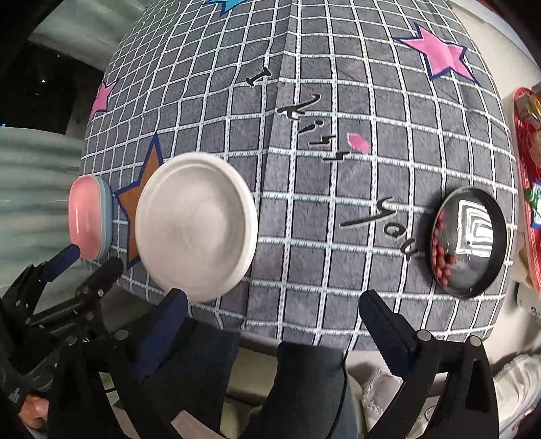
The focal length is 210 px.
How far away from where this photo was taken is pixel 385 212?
169 mm

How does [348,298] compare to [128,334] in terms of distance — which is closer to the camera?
[128,334]

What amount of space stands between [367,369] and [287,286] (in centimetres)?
81.5

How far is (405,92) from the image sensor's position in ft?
0.489

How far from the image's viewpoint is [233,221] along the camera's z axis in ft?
0.644

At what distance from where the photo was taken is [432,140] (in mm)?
148

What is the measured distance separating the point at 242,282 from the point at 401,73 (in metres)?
0.289

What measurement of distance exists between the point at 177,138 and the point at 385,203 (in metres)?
0.243

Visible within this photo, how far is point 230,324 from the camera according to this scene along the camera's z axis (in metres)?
0.207

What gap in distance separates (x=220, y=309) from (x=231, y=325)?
0.021 metres

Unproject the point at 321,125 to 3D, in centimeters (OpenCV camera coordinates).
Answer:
(4.6, -9.8, 17.6)

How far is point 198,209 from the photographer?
0.206 meters

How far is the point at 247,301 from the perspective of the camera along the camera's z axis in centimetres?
20.2

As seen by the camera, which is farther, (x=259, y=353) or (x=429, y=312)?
(x=259, y=353)

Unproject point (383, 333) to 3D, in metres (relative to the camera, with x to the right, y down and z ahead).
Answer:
(0.050, 0.047, 0.075)

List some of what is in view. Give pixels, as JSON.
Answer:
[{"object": "black bowl", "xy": [470, 241]}]

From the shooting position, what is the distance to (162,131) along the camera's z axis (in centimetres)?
22.6
